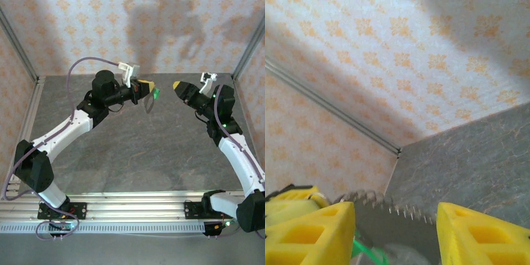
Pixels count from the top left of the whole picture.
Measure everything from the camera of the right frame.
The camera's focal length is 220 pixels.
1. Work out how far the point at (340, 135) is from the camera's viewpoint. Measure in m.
about 0.889 metres
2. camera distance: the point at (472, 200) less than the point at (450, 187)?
yes
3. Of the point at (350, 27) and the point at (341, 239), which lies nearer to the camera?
the point at (341, 239)
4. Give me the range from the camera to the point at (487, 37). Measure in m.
about 0.441 metres
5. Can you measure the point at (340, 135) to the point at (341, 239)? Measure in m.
about 0.843 metres
